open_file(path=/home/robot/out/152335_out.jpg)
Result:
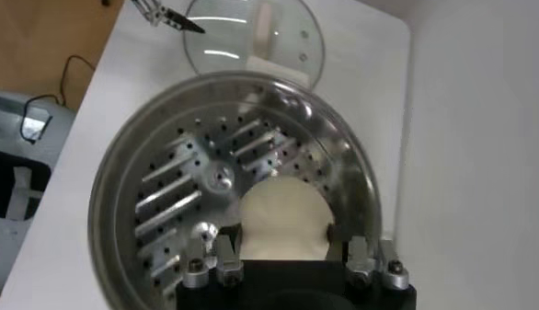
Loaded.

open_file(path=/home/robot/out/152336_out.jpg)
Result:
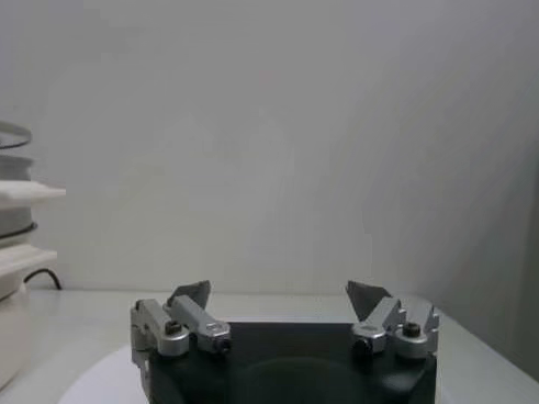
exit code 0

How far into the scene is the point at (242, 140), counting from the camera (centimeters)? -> ~62.4 cm.
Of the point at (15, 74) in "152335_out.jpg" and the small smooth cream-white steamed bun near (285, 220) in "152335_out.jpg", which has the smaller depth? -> The small smooth cream-white steamed bun near (285, 220) in "152335_out.jpg".
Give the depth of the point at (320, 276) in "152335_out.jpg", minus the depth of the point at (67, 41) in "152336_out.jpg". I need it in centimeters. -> -45.7 cm.
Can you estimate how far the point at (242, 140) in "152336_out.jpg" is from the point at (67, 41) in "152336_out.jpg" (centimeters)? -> ~34.6 cm.
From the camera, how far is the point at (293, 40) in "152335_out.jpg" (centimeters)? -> ~61.7 cm.
